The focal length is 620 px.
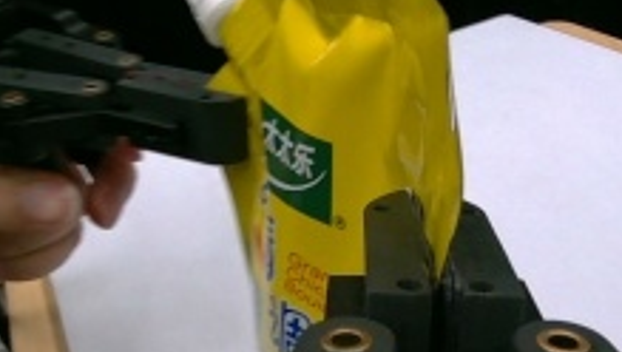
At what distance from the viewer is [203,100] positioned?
18.6cm

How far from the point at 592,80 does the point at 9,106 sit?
17.93 inches

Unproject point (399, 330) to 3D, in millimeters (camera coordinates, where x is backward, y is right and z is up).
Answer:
(-77, 11, -20)

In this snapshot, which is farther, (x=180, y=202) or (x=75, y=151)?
(x=180, y=202)

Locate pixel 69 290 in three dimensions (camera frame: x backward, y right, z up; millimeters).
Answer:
(-385, -146, -71)

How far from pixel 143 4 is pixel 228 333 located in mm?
906

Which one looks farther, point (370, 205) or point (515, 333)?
point (370, 205)

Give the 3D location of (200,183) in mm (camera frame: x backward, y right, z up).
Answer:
(-465, -80, -6)

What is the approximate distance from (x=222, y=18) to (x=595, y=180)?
0.297 m

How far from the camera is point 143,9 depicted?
1.119m

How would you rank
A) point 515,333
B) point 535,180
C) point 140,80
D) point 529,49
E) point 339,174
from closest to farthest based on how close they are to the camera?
point 515,333 < point 339,174 < point 140,80 < point 535,180 < point 529,49

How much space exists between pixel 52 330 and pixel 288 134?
27.6cm

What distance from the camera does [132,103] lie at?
0.193 meters

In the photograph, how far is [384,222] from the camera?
9.9 cm

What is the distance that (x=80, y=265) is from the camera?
0.405m

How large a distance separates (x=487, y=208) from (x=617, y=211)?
0.078 m

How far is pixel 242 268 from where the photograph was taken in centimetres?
37.5

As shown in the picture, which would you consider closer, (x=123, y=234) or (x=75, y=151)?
(x=75, y=151)

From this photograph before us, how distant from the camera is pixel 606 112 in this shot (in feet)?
1.507

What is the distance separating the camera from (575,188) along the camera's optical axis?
384 mm

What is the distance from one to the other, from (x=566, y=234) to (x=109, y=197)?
253 mm

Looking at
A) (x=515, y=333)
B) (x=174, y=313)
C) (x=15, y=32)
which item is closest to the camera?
(x=515, y=333)

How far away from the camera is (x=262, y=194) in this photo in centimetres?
18.1
